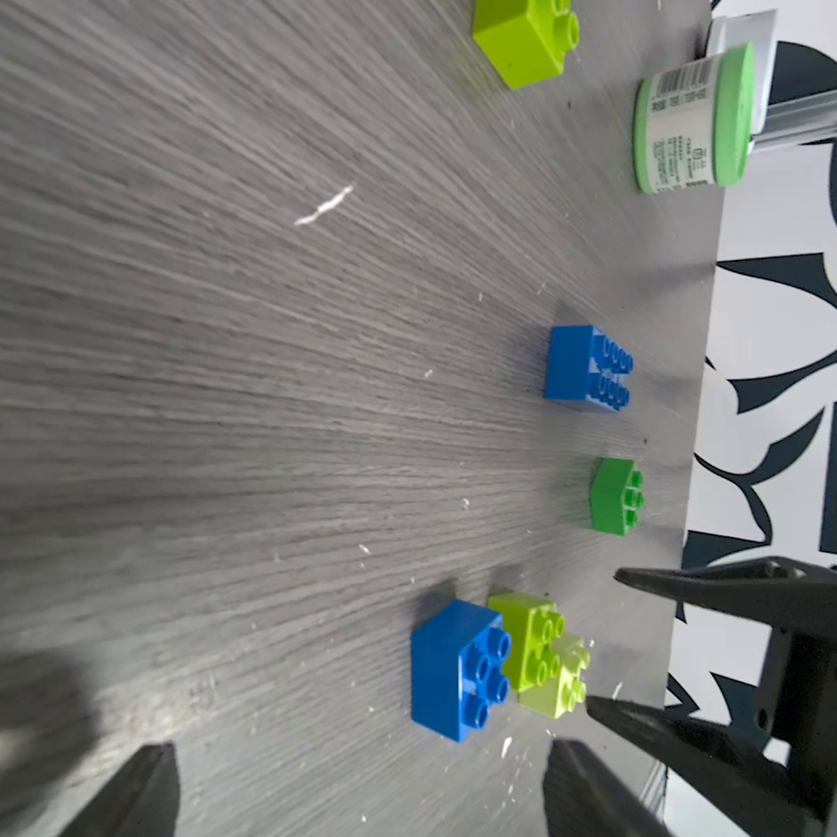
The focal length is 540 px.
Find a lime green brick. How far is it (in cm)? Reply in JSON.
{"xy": [523, 32], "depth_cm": 16.9}
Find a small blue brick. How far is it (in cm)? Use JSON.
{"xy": [463, 642], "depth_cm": 17.4}
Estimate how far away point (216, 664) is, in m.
0.118
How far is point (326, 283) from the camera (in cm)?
13.3
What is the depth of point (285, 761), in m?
0.139
